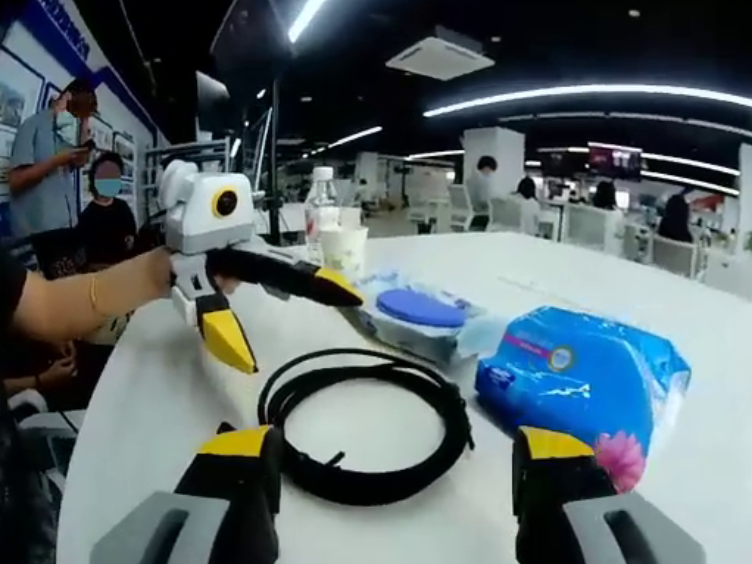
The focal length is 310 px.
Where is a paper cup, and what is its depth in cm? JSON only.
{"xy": [343, 245], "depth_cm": 42.9}
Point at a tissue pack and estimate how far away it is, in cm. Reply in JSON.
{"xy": [589, 377], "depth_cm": 15.4}
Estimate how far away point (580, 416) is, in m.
0.14
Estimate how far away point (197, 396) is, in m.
0.20
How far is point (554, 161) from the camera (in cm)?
329.9
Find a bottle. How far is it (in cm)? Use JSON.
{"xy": [321, 208], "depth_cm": 47.2}
